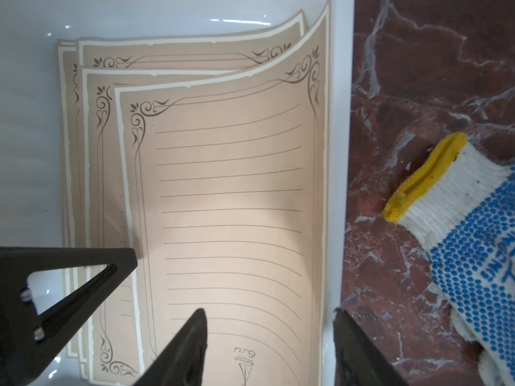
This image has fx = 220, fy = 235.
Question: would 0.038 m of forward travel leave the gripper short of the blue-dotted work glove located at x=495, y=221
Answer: yes

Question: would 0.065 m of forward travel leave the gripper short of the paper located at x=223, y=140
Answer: yes

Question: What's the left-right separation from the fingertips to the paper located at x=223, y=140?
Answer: Best guess: 36 mm to the left.

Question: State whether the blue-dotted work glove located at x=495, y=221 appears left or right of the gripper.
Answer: From what I can see, right.

